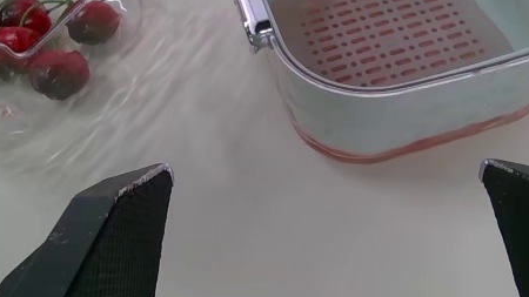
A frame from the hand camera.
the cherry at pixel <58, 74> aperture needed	3.2 cm
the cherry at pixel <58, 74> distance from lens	27.0 cm
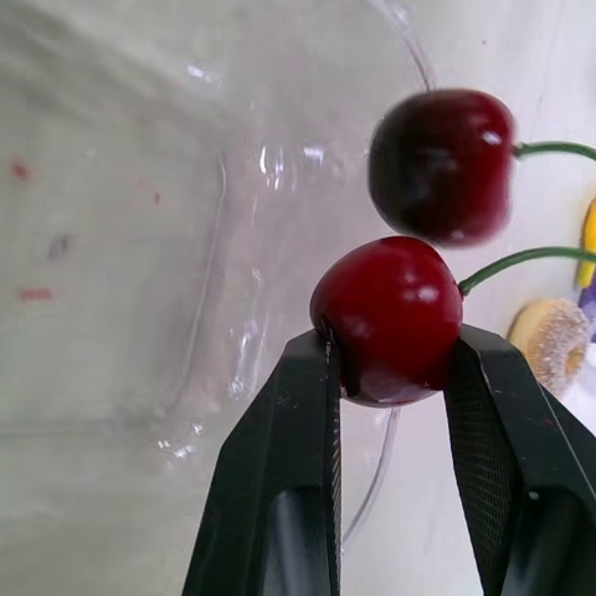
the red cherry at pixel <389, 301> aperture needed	2.5 cm
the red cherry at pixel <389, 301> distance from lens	8.7 cm
